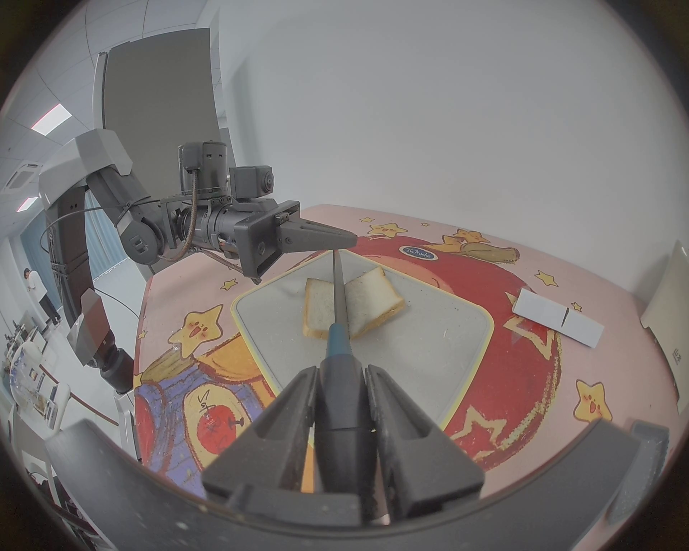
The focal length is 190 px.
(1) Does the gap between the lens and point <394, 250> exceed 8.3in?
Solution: Yes
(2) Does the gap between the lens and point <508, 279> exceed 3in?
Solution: Yes
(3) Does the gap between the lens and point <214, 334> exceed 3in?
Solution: Yes
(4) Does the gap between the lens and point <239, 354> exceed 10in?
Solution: No
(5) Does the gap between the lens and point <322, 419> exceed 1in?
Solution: Yes
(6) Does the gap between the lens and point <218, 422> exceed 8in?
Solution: No
